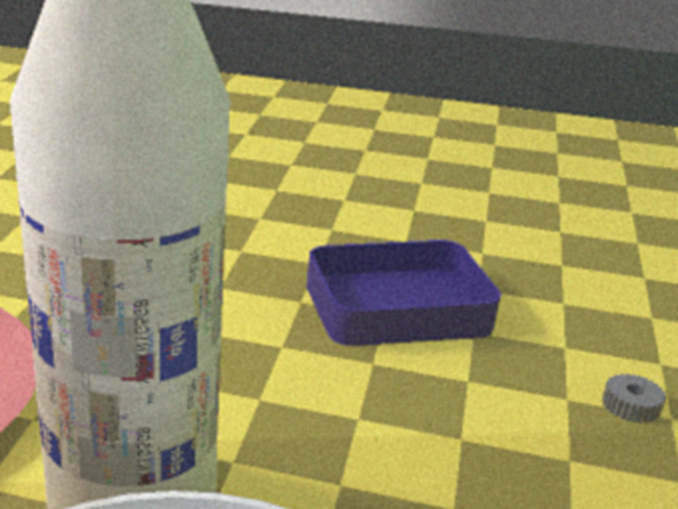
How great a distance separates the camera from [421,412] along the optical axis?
0.493 metres

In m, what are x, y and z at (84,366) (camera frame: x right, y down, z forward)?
(-0.093, 0.041, 0.336)

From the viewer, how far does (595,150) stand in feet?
2.779

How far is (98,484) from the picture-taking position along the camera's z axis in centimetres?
36.2

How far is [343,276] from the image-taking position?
1.989 ft

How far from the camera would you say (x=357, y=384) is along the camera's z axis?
50.9 centimetres

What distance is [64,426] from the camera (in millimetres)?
355

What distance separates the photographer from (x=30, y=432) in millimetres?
445

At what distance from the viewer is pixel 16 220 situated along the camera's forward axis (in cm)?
64.1

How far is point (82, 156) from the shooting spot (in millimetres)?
298

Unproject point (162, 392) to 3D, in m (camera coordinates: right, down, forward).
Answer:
(-0.066, 0.051, 0.347)

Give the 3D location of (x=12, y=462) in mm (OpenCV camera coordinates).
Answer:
(-153, 97, 425)
